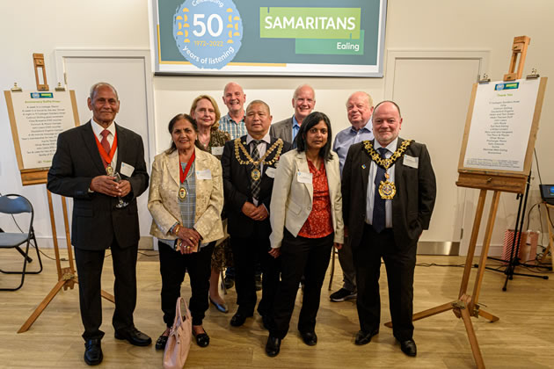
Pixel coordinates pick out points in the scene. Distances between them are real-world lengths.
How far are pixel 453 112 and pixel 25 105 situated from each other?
14.6ft

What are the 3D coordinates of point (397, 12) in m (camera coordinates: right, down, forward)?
(1.41, -2.02, 3.88)

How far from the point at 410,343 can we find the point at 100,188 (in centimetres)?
230

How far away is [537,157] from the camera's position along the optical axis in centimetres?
408

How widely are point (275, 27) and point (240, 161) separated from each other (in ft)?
7.40

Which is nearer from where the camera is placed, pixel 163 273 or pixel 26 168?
pixel 163 273

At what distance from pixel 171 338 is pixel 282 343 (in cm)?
80

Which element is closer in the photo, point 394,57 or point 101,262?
point 101,262

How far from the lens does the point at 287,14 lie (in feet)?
12.6

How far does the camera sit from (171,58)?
3.92 meters

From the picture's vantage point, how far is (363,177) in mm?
2219

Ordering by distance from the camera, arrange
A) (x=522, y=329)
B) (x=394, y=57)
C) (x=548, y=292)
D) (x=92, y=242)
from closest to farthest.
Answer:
(x=92, y=242), (x=522, y=329), (x=548, y=292), (x=394, y=57)

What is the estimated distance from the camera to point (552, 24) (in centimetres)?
386

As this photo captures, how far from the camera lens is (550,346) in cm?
243

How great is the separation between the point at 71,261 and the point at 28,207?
104 centimetres

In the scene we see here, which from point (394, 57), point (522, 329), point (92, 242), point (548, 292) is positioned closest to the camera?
point (92, 242)

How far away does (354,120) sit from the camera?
287 cm

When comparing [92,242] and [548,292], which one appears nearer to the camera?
[92,242]

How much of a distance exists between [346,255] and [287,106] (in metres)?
1.96

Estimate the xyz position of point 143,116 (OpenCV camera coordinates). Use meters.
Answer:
(-1.63, -0.84, 4.05)

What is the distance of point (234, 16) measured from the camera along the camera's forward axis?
151 inches

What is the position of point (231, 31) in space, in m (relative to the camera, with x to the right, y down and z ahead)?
(-0.53, -1.79, 3.86)

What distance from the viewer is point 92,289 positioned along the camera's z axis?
216cm
